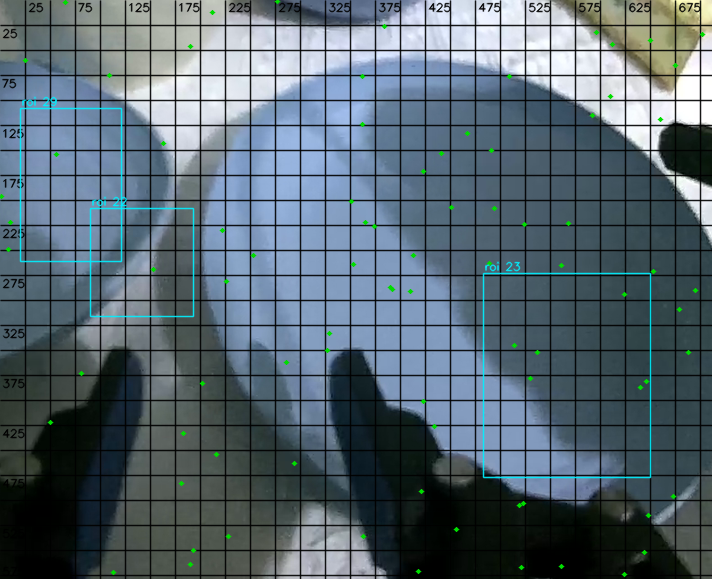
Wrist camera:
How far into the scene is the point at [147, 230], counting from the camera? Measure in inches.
5.5
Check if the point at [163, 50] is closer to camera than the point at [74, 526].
No
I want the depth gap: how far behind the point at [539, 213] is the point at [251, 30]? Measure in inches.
2.6
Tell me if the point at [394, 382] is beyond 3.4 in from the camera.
Yes
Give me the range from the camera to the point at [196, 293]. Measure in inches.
6.8
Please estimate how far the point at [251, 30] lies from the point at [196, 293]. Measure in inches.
6.4
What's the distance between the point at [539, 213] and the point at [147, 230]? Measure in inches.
5.4
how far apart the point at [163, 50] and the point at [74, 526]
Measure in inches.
7.7
